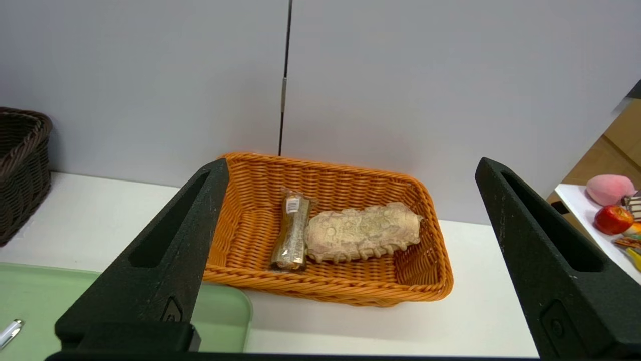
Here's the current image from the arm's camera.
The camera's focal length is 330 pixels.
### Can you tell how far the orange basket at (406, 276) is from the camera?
~41.3 centimeters

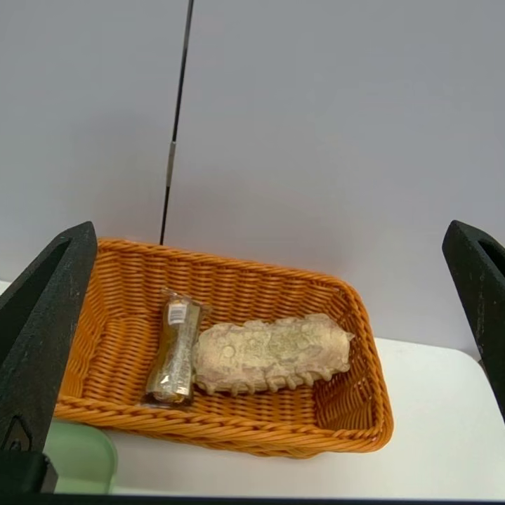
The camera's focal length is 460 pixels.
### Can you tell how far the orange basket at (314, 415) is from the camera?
~43.8 centimeters

